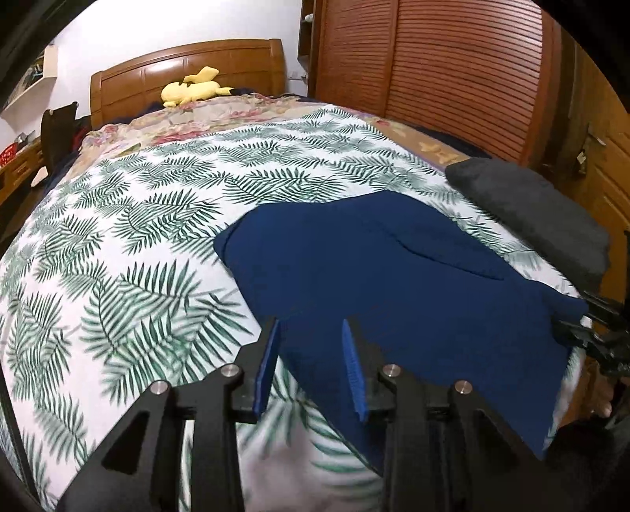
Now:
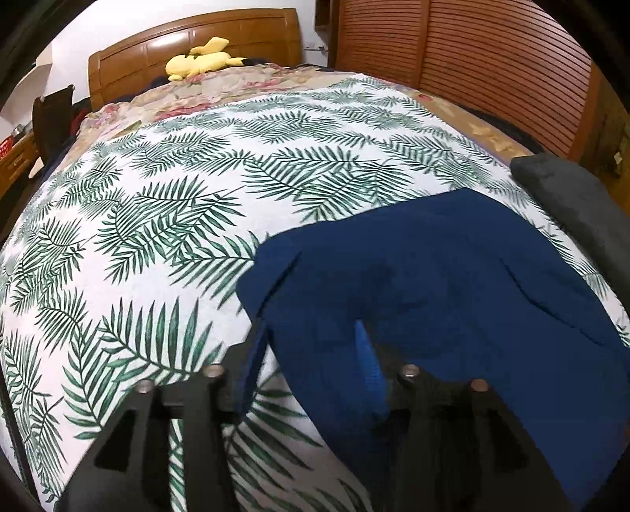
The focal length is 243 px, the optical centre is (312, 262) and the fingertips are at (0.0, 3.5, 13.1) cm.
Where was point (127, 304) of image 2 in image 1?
[140, 265]
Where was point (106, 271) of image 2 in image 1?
[123, 248]
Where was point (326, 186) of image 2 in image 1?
[280, 195]
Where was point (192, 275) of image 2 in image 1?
[186, 247]
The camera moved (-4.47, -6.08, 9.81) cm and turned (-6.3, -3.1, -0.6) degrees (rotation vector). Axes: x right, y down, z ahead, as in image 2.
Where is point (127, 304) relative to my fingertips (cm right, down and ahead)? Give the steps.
Same point in image 1: (140, 265)
Lens distortion: too large to triangulate
Depth: about 15.5 cm
Right of the camera: about -15.3 cm
Down from the camera: about 3.5 cm
From the fingertips = (right, down, depth) - fingertips = (-15.3, 3.5, 15.5) - (0.0, 3.5, 13.1) = (-15.3, 0.0, 2.4) cm
Between the fingers? no
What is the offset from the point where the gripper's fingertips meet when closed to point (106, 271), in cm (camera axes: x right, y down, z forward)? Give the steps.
Same point in image 1: (123, 248)
Lens distortion: too large to triangulate
Depth: about 17.5 cm
Right of the camera: about -20.4 cm
Down from the camera: about 0.9 cm
From the fingertips = (right, down, depth) - fingertips = (-20.4, 0.9, 17.5) - (0.0, 3.5, 13.1) = (-20.4, -2.6, 4.4) cm
Between the fingers? no
